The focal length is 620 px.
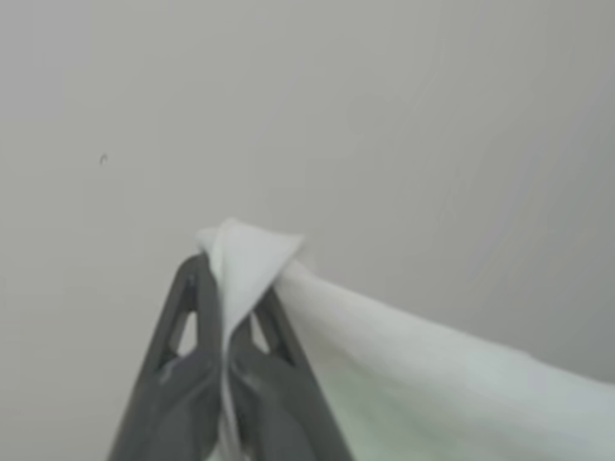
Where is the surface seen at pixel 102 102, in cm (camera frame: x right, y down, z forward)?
(-14.4, -9.1, 41.8)

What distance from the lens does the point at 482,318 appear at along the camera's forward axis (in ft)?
2.018

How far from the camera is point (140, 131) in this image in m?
0.437

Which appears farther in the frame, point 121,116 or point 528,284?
point 528,284

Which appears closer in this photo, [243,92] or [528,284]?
[243,92]

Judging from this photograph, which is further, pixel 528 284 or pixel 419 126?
pixel 528 284

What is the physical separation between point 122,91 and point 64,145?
60mm

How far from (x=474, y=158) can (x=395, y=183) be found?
6.7cm

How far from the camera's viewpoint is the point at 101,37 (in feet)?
1.291

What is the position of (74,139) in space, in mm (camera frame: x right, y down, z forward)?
(-168, -66, 427)

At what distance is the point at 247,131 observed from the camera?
0.457m

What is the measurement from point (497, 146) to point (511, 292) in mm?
157

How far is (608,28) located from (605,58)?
2.4 centimetres

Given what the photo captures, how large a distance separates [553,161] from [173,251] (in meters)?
0.321

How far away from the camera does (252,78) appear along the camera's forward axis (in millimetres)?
435

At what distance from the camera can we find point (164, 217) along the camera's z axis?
47.8 cm

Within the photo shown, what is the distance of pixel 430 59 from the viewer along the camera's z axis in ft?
1.514

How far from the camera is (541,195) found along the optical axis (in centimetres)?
55.0

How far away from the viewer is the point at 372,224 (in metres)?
0.529

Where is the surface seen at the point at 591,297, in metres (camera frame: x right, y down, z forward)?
(0.267, 0.062, 0.630)

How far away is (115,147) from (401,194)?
23.3cm
